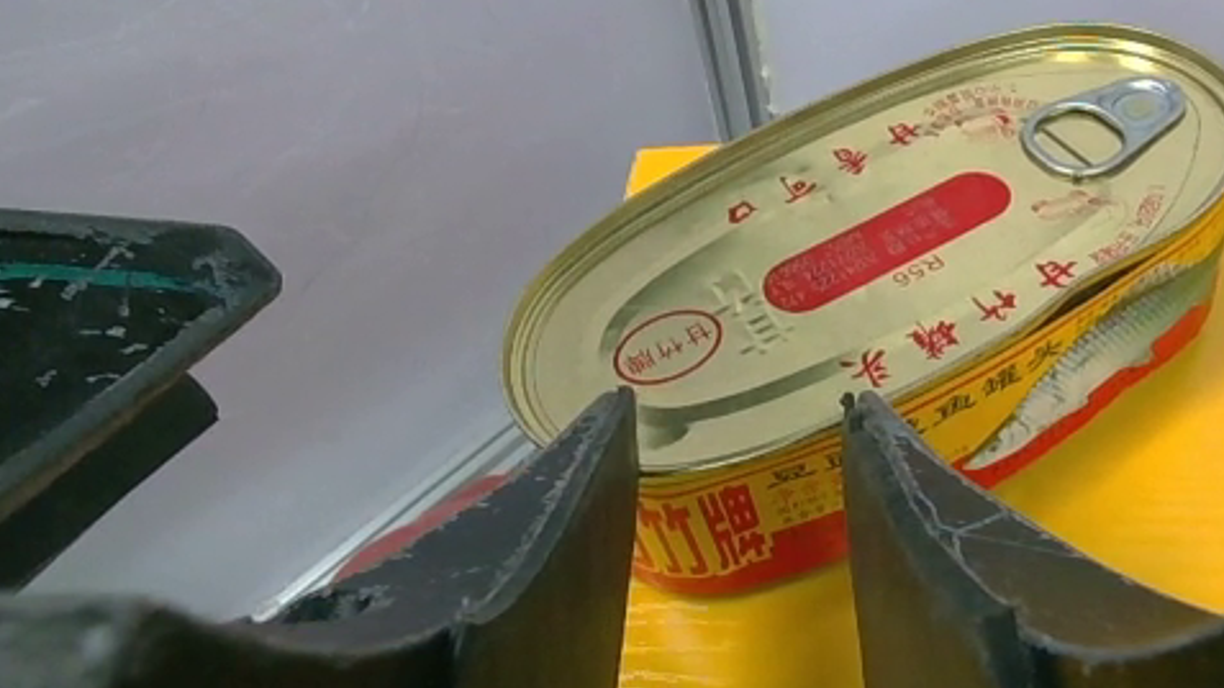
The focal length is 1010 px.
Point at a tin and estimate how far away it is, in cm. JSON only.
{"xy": [981, 240], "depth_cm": 17.9}
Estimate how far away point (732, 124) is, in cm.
73.5
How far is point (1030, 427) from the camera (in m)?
0.18
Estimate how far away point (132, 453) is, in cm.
21.0
